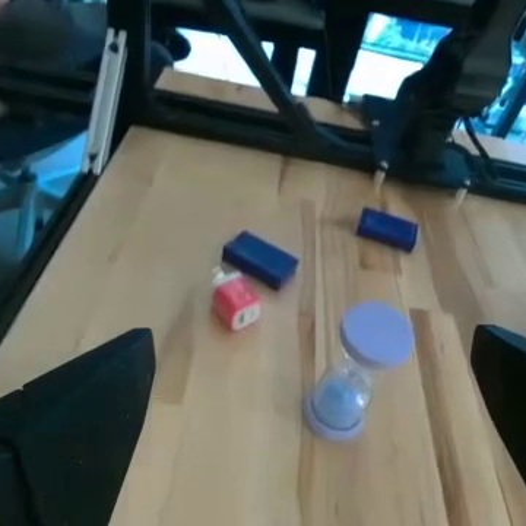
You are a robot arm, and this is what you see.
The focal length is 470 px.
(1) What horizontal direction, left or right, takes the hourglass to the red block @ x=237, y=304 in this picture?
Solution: Left.
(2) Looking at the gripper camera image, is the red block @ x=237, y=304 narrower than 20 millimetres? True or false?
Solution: False.
